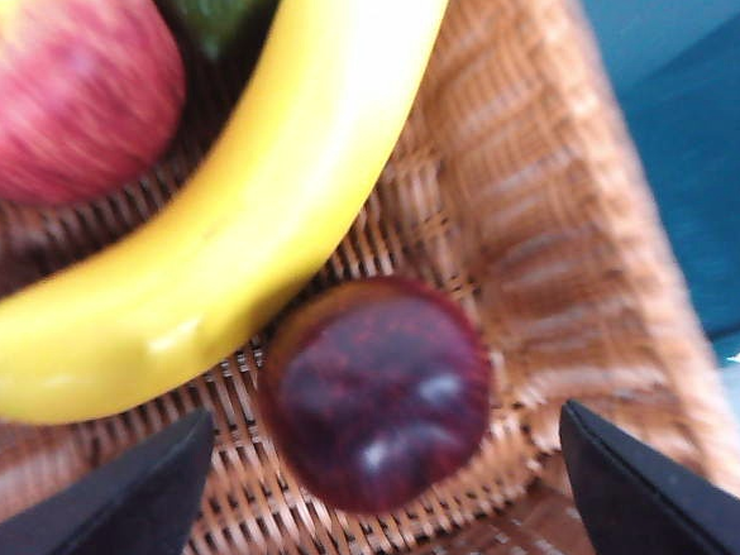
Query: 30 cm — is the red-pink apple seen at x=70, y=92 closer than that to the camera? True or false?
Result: true
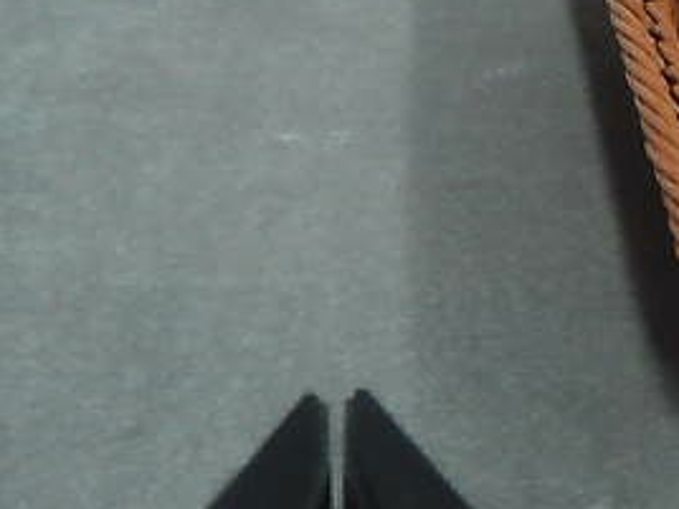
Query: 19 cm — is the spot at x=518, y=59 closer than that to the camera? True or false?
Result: false
